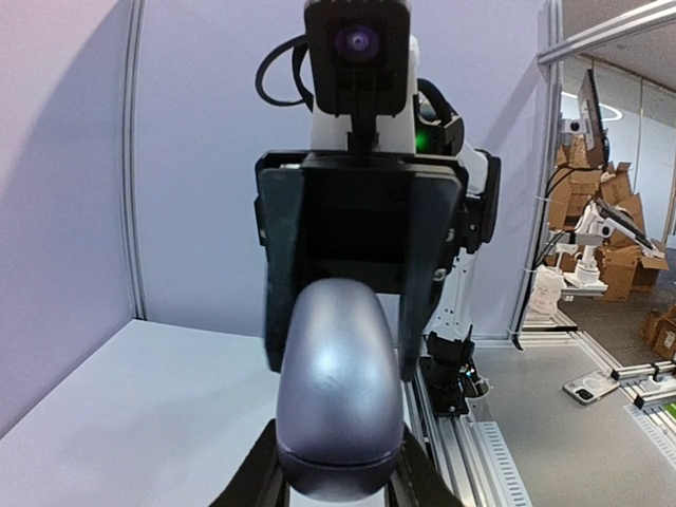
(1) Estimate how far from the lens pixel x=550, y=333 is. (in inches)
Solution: Its depth is about 35.5 inches.
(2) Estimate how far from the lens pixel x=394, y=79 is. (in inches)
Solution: Its depth is about 4.9 inches.
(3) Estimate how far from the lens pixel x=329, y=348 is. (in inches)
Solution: Its depth is about 2.8 inches.
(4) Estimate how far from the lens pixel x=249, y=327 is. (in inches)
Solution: Its depth is about 35.8 inches.
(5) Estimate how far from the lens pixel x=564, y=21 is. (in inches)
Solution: Its depth is about 26.2 inches.
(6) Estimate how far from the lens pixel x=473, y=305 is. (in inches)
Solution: Its depth is about 34.0 inches.
